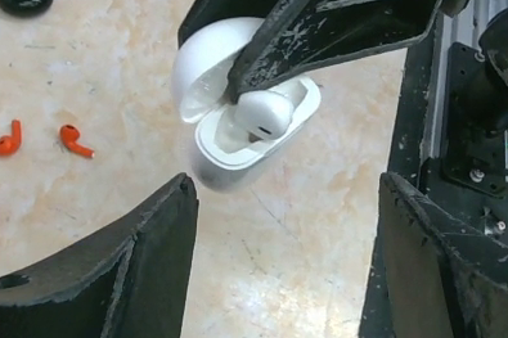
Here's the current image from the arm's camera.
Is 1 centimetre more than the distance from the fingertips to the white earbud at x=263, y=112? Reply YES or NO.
NO.
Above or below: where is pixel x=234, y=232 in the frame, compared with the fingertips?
Below.
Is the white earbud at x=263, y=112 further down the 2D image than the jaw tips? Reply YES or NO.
NO.
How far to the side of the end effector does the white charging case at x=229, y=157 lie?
1.7 centimetres to the left.
